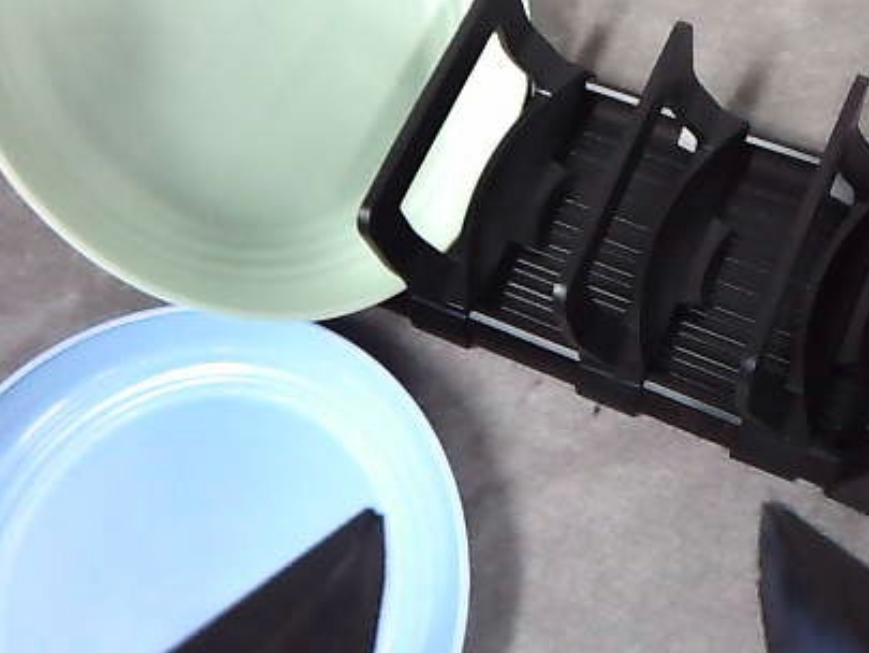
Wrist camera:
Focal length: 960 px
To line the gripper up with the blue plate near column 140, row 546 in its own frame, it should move 15.1 centimetres left and 13.2 centimetres down.
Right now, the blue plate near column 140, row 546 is 27.4 centimetres from the gripper tips.
